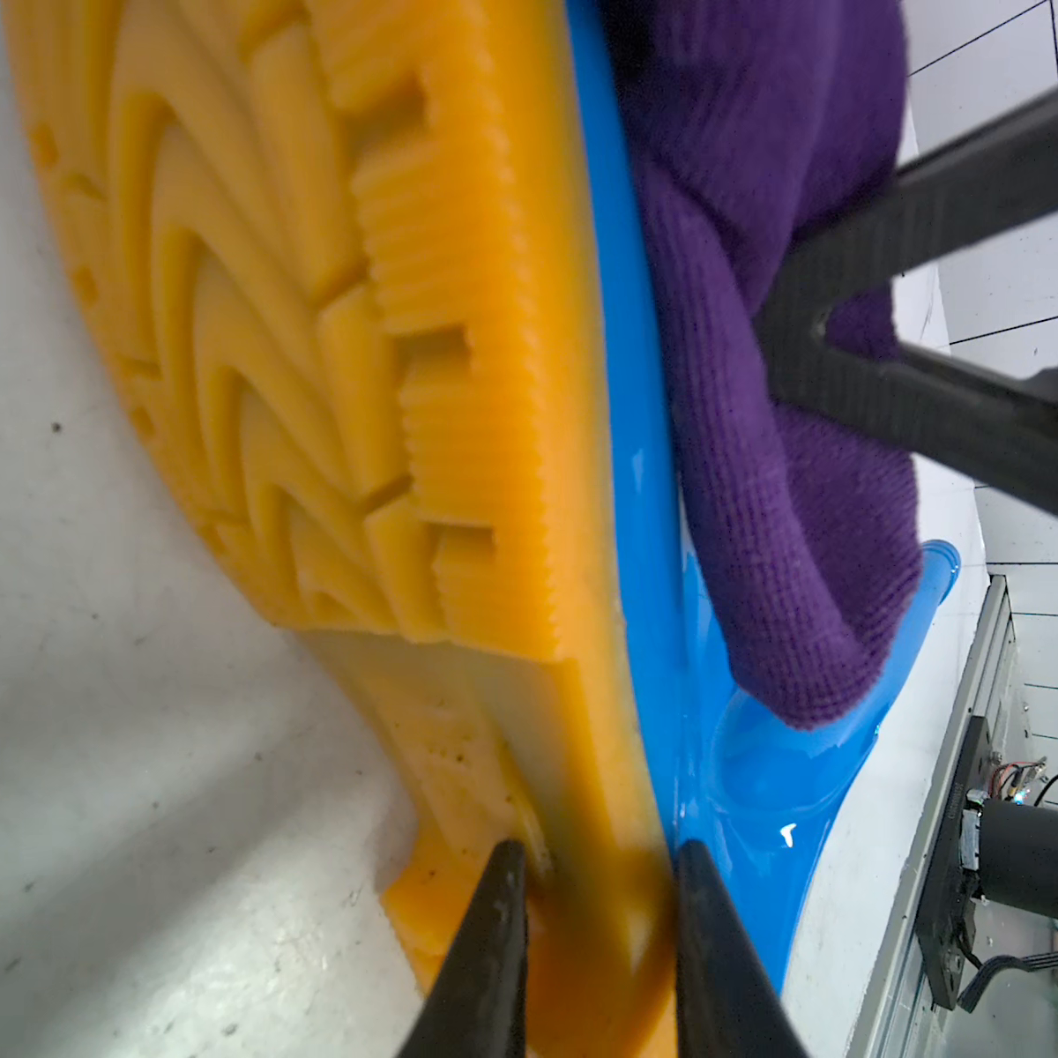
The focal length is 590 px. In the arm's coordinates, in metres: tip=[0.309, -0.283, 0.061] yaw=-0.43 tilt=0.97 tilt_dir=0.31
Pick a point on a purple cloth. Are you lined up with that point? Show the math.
Purple cloth: at (715, 56)
Spot straight below the gripper: (432, 805)
Gap right in the image ≈ -0.026 m, after correcting for the viewing angle (in raw pixels, the point is right of the landing spot)
Gap up in the image ≈ 0.088 m
Image right, in the arm's axes = (cos(yaw), sin(yaw)) = (cos(-0.43), sin(-0.43)) = (0.909, -0.417)
Image up, in the arm's axes = (-sin(yaw), cos(yaw)) = (0.417, 0.909)
Move = gap right × image right + gap up × image up = -0.026 × (0.909, -0.417) + 0.088 × (0.417, 0.909) = (0.013, 0.091) m
Target = tip + move = (0.309, -0.283) + (0.013, 0.091) = (0.322, -0.192) m
Length of the move = √(0.013² + 0.091²) = 0.092 m
Lined up (within 0.02 m)? 0.092 ≥ 0.02, so no
